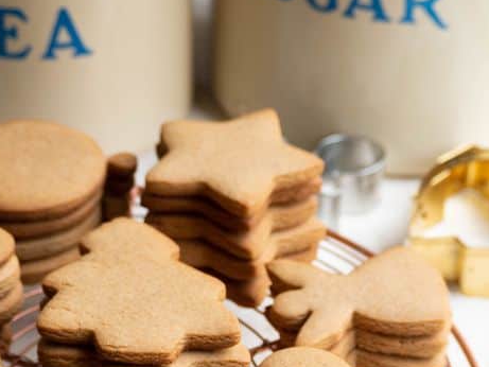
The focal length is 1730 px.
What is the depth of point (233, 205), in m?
0.688
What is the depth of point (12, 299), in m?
0.676
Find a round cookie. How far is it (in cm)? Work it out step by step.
Position in the image: (56, 240)
Edge pixels: (18, 257), (100, 221)
Apparent span = √((100 - 18)² + (257 - 221)²) = 90 px
Physical span ≈ 3.7 cm
Distance from the camera = focal length · physical span / apparent span = 1730 · 3.7 / 90 = 71.1 cm
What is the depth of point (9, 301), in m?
0.674
